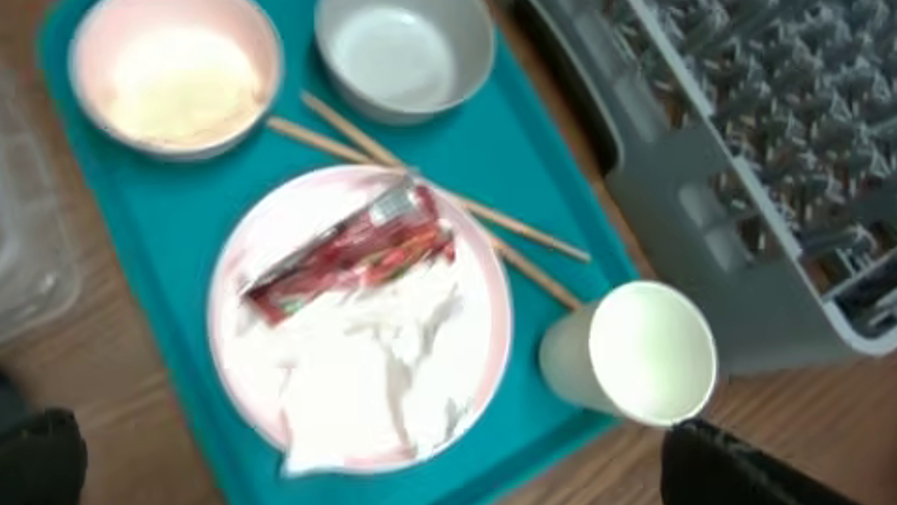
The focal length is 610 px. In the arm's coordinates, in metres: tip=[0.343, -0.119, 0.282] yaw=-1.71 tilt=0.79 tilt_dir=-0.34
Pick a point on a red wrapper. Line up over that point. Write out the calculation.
Red wrapper: pixel (393, 236)
Going straight down, the gripper lands at: (282, 428)
Gap right in the picture ≈ 0.060 m
Gap up in the picture ≈ 0.112 m
Picture right, in the arm's axes = (cos(yaw), sin(yaw)) = (cos(-1.71), sin(-1.71)) = (-0.139, -0.990)
Picture up, in the arm's axes = (-sin(yaw), cos(yaw)) = (0.990, -0.139)
Move = gap right × picture right + gap up × picture up = 0.060 × (-0.139, -0.990) + 0.112 × (0.990, -0.139) = (0.103, -0.075) m
New position = tip + move = (0.343, -0.119) + (0.103, -0.075) = (0.446, -0.194) m
Distance to move = √(0.103² + (-0.075)²) = 0.127 m
Lined up before moving (within 0.02 m)? 0.127 ≥ 0.02, so no
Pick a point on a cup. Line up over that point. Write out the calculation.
Cup: pixel (628, 358)
Going straight down, the gripper lands at: (282, 428)
Gap right in the picture ≈ 0.182 m
Gap up in the picture ≈ 0.038 m
Picture right, in the arm's axes = (cos(yaw), sin(yaw)) = (cos(-1.71), sin(-1.71)) = (-0.139, -0.990)
Picture up, in the arm's axes = (-sin(yaw), cos(yaw)) = (0.990, -0.139)
Move = gap right × picture right + gap up × picture up = 0.182 × (-0.139, -0.990) + 0.038 × (0.990, -0.139) = (0.012, -0.185) m
New position = tip + move = (0.343, -0.119) + (0.012, -0.185) = (0.355, -0.304) m
Distance to move = √(0.012² + (-0.185)²) = 0.185 m
Lined up before moving (within 0.02 m)? 0.185 ≥ 0.02, so no
